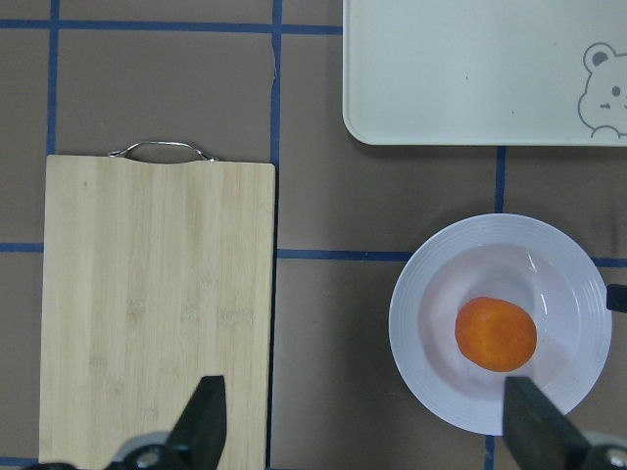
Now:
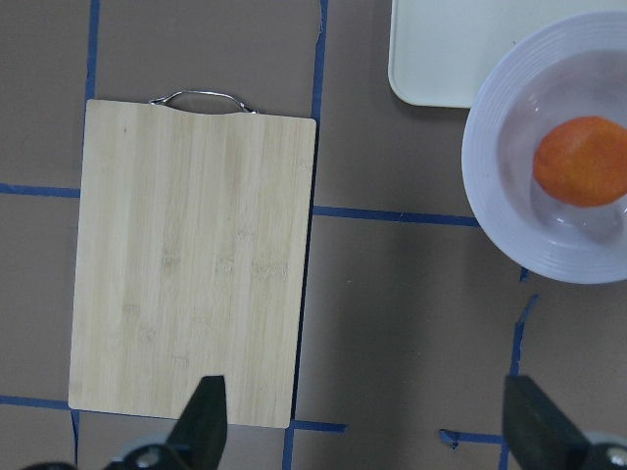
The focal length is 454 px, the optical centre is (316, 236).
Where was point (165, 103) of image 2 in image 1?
[124, 155]
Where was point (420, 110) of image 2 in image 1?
[378, 148]
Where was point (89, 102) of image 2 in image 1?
[49, 157]
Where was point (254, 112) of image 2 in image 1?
[212, 159]
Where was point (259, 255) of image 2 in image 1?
[224, 301]
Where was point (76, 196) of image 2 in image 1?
[40, 251]
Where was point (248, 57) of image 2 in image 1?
[204, 105]
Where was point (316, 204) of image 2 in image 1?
[280, 247]
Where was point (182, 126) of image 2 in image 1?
[142, 177]
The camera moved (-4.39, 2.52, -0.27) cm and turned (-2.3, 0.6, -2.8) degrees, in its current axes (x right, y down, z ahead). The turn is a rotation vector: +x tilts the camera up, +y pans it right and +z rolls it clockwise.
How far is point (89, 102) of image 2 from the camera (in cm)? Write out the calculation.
Match in image 1: (49, 157)
Lens distortion: small
Corrected for the turn = (49, 157) rotated by (2.3, -0.6, 2.8) degrees = (45, 124)
Shift in x = 45 - 89 = -44 px
Pixels from centre = 45 - 316 = -271 px
Depth = (focal length · move right - pixels from centre · move ahead) / shift = (454 · (-4.39) - (-271) · (-0.27)) / (-44) = (-1993.06 - 73.17) / (-44) = -2066.23 / (-44) = 47.0 cm
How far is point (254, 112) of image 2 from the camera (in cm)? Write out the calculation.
Match in image 1: (212, 159)
Lens distortion: small
Corrected for the turn = (212, 159) rotated by (2.3, -0.6, 2.8) degrees = (211, 135)
Shift in x = 211 - 254 = -43 px
Pixels from centre = 211 - 316 = -105 px
Depth = (focal length · move right - pixels from centre · move ahead) / shift = (454 · (-4.39) - (-105) · (-0.27)) / (-43) = (-1993.06 - 28.35) / (-43) = -2021.41 / (-43) = 47.0 cm
